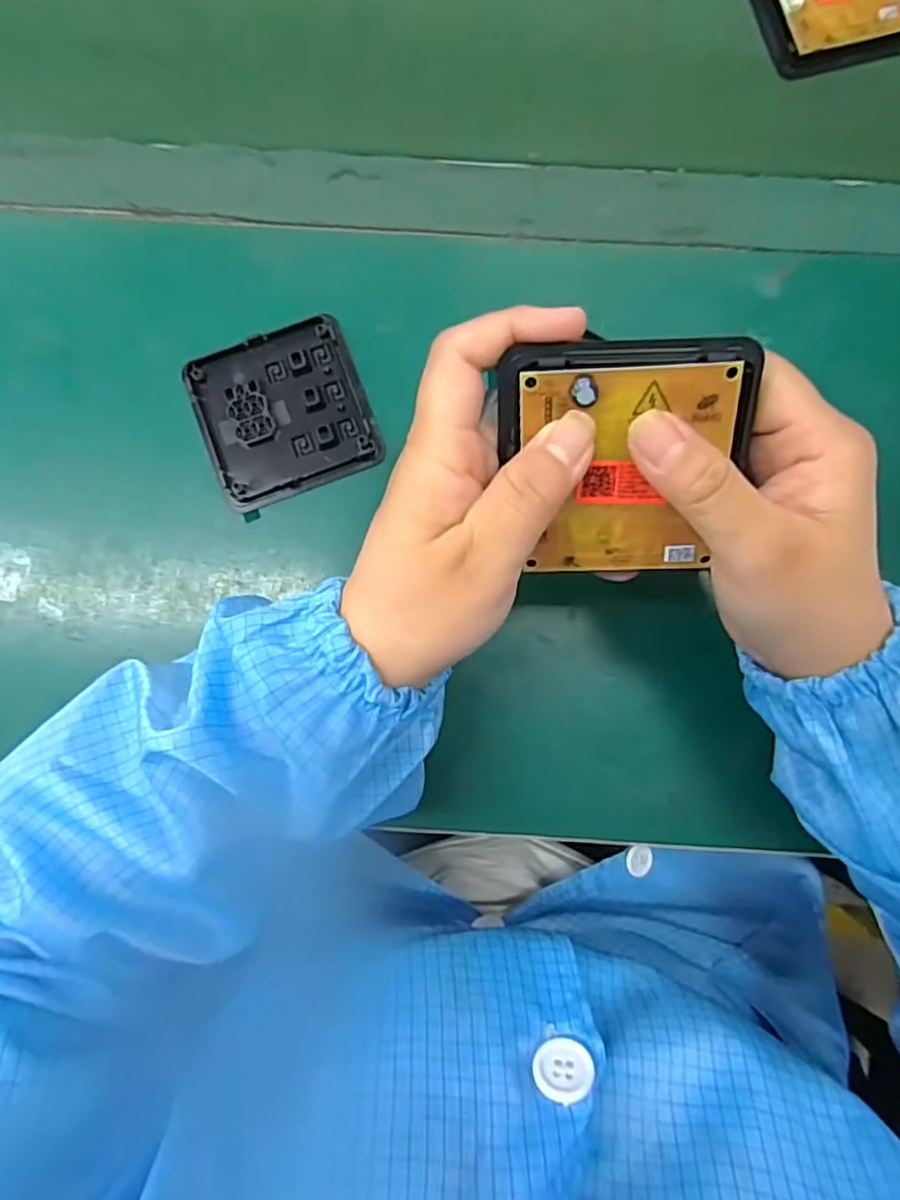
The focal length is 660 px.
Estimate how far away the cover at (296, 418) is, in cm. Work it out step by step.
Edges: (252, 337), (311, 490)
Real size ≈ 8.1 cm
Size in the image = √((311 − 252)² + (490 − 337)²) = 164 px
Depth = focal length × real size ÷ size in the image = 660 × 8.1 ÷ 164 = 32.6 cm
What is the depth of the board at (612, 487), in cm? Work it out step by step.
Edges: (496, 446), (749, 446)
Real size ≈ 8.5 cm
Size in the image = 749 − 496 = 253 px
Depth = focal length × real size ÷ size in the image = 660 × 8.5 ÷ 253 = 22.2 cm
